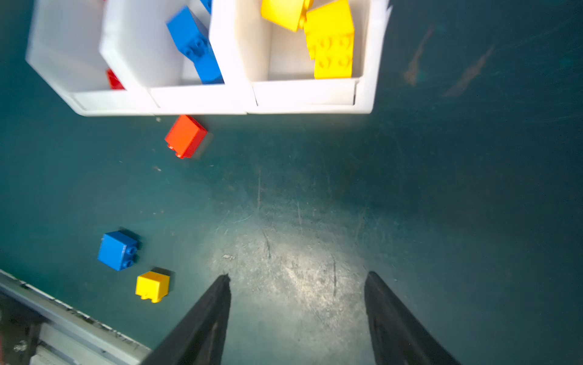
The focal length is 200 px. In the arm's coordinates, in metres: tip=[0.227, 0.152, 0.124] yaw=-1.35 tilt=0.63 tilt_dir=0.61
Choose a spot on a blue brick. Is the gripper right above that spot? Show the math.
Blue brick: at (118, 248)
Spot straight below the gripper: (320, 237)
Gap right in the image ≈ -0.246 m
Gap up in the image ≈ -0.023 m
Image right, in the arm's axes = (cos(yaw), sin(yaw)) = (cos(-1.35), sin(-1.35)) = (0.219, -0.976)
Image up, in the arm's axes = (-sin(yaw), cos(yaw)) = (0.976, 0.219)
Move = gap right × image right + gap up × image up = -0.246 × (0.219, -0.976) + (-0.023) × (0.976, 0.219) = (-0.076, 0.235) m
Goal = tip + move = (0.227, 0.152) + (-0.076, 0.235) = (0.151, 0.387) m
Length of the move = √((-0.076)² + 0.235²) = 0.247 m
Lined up (within 0.02 m)? 0.247 ≥ 0.02, so no
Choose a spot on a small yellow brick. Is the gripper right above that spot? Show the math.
Small yellow brick: at (152, 284)
Spot straight below the gripper: (320, 237)
Gap right in the image ≈ -0.191 m
Gap up in the image ≈ -0.056 m
Image right, in the arm's axes = (cos(yaw), sin(yaw)) = (cos(-1.35), sin(-1.35)) = (0.219, -0.976)
Image up, in the arm's axes = (-sin(yaw), cos(yaw)) = (0.976, 0.219)
Move = gap right × image right + gap up × image up = -0.191 × (0.219, -0.976) + (-0.056) × (0.976, 0.219) = (-0.096, 0.174) m
Goal = tip + move = (0.227, 0.152) + (-0.096, 0.174) = (0.131, 0.326) m
Length of the move = √((-0.096)² + 0.174²) = 0.199 m
Lined up (within 0.02 m)? 0.199 ≥ 0.02, so no
